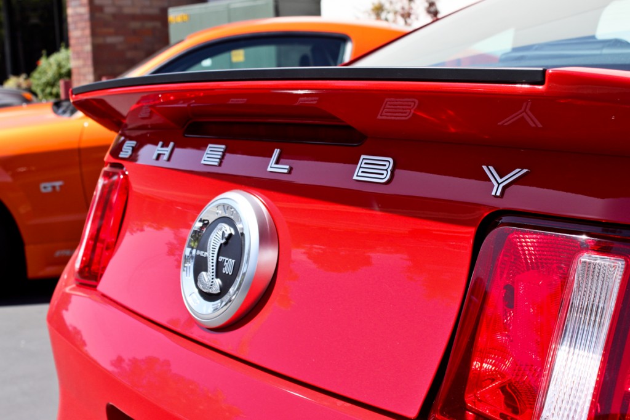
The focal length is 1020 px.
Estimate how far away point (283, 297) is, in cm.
130.7
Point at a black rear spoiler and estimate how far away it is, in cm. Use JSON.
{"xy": [330, 74], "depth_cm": 123.7}
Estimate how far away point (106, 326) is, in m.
1.495
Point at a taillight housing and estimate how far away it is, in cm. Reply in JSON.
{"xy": [103, 225], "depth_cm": 163.9}
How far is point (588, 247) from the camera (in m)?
1.111
